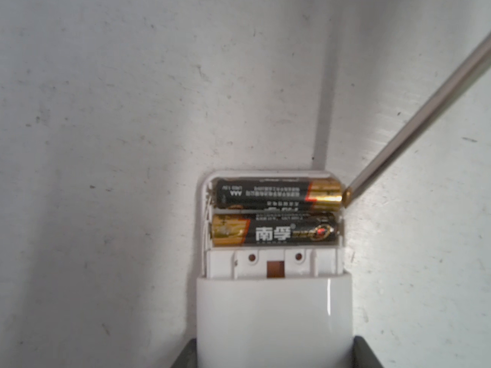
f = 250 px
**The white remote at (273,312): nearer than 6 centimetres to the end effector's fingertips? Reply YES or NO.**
YES

